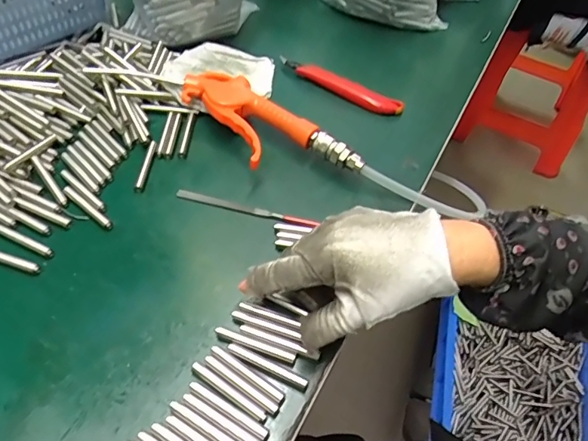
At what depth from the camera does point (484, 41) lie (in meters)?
0.595

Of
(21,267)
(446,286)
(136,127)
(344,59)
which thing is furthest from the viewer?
(344,59)

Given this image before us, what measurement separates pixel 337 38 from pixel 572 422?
2.873 ft

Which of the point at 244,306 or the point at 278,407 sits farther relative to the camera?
the point at 244,306

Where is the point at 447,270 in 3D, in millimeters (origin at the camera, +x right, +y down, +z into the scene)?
(89, 29, 265)

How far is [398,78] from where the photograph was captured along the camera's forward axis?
0.575 metres

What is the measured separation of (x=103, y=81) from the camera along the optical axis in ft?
1.509

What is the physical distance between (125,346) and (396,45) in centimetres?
46.9

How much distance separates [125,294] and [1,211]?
0.133m

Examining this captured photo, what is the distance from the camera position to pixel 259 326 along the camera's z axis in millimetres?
323

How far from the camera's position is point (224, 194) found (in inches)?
16.43

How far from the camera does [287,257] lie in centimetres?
30.1

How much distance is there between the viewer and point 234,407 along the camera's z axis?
28.7 cm

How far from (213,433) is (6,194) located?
26.2cm

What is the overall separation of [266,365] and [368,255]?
103 mm

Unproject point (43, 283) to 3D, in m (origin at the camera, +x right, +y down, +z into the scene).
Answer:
(-0.186, 0.047, 0.339)

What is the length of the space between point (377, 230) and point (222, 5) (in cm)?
35.3

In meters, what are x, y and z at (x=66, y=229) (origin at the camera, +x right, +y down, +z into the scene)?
(-0.183, 0.007, 0.370)

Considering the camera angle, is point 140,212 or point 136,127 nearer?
point 140,212

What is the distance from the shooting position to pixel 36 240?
358 millimetres

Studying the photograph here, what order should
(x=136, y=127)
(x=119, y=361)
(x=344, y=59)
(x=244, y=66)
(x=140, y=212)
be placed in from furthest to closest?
1. (x=344, y=59)
2. (x=244, y=66)
3. (x=136, y=127)
4. (x=140, y=212)
5. (x=119, y=361)

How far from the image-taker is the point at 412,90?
0.573 metres

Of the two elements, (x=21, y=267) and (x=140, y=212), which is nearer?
(x=21, y=267)
